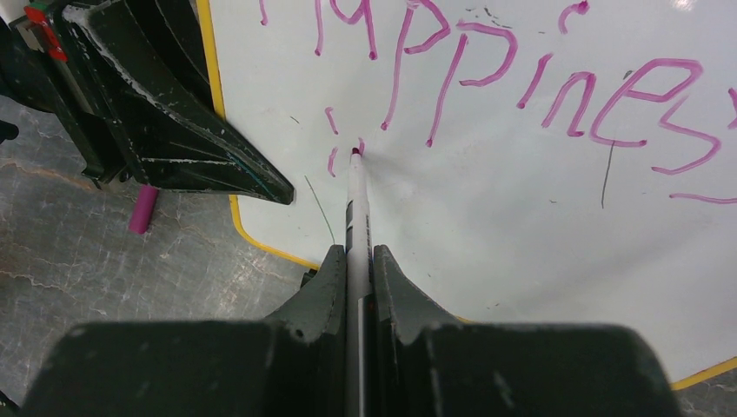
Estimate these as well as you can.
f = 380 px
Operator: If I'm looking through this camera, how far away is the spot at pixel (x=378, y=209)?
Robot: around 20.4 centimeters
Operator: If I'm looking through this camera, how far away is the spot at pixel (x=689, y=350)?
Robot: around 20.3 centimeters
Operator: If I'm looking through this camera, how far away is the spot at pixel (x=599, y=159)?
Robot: around 14.5 centimeters
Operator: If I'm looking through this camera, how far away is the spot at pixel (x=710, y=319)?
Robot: around 18.2 centimeters
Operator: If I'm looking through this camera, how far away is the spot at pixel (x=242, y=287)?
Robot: around 28.5 centimeters
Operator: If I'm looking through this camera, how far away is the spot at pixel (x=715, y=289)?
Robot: around 16.9 centimeters
